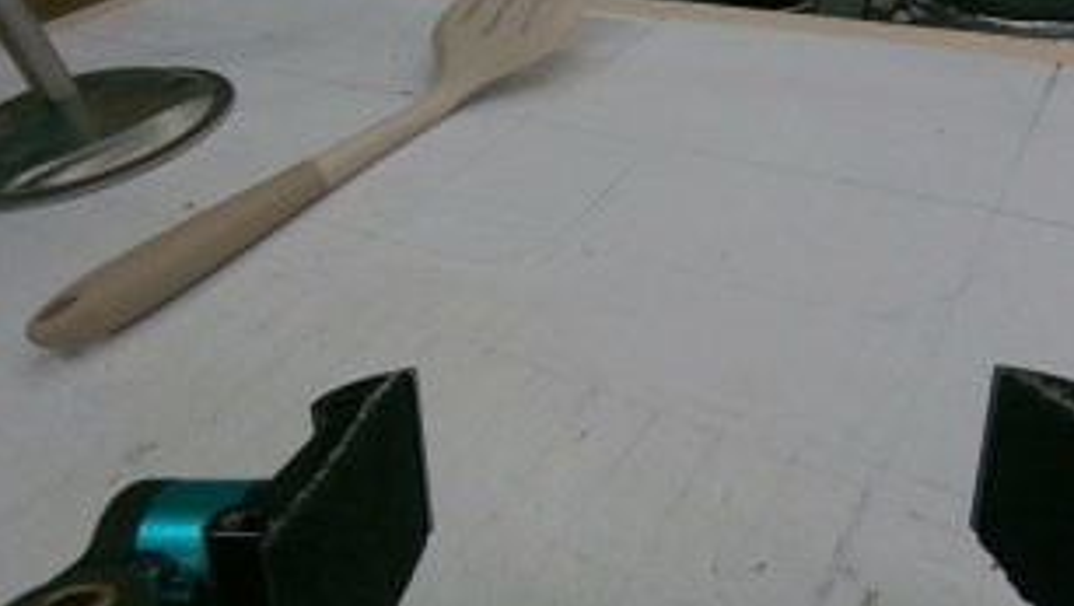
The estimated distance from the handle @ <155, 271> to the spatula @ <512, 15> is eight inches.
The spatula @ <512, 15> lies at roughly fourteen inches from the camera.
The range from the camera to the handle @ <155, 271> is ten inches.
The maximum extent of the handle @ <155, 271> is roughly five inches.
